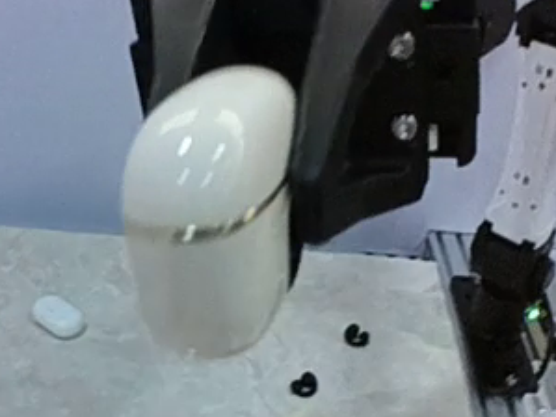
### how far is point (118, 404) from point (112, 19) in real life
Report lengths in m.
0.467 m

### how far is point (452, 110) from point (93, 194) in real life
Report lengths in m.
0.757 m

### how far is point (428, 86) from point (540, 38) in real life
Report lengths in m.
0.378 m

